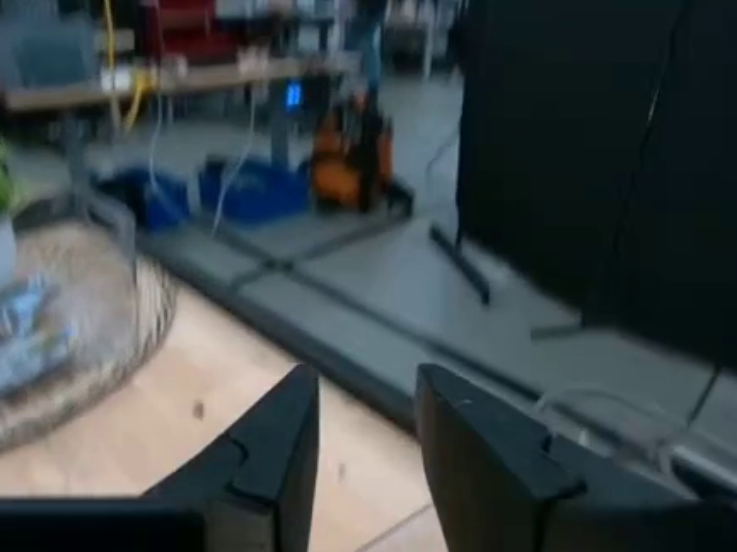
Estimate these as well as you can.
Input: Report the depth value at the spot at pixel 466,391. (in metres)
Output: Roughly 0.093 m from the viewpoint.
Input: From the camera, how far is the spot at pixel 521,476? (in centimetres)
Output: 6.6 cm or so.
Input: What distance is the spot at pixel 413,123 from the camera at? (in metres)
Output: It's about 5.166 m away.
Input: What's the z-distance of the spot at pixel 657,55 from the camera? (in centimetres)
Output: I'd estimate 176.1 cm.
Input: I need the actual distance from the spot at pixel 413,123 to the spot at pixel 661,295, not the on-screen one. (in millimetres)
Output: Roughly 3603 mm in a straight line.
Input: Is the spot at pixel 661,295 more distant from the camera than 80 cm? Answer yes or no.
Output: yes
